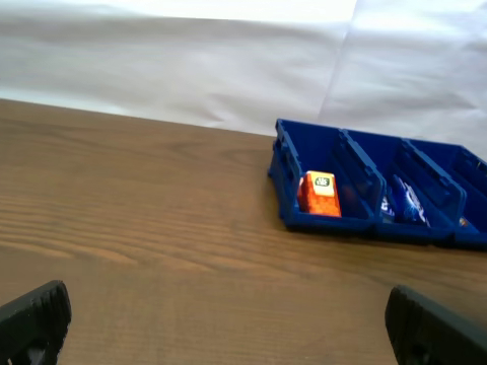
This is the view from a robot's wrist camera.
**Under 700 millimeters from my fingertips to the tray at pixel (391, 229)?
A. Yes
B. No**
A

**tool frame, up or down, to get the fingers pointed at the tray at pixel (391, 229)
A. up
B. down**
B

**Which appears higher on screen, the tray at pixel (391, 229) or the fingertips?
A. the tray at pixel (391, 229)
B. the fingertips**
A

